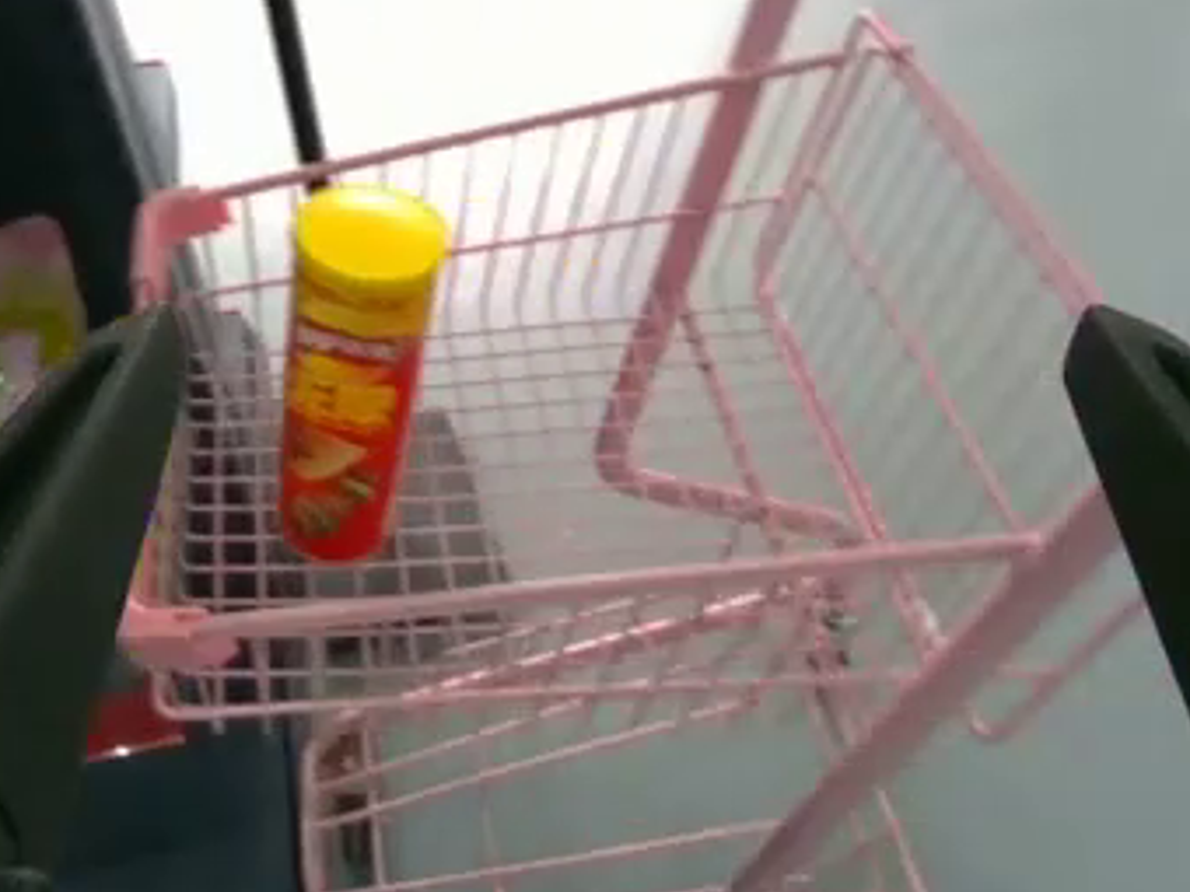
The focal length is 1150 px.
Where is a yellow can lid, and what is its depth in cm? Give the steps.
Location: (369, 229)
Edge pixels: (295, 241), (446, 241)
Size in pixels = 446 - 295 = 151 px
Real size ≈ 6.5 cm
Distance = focal length × real size / size in pixels = 1150 × 6.5 / 151 = 49.5 cm
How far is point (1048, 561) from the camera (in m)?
0.45
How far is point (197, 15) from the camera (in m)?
2.25
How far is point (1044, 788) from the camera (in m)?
1.16
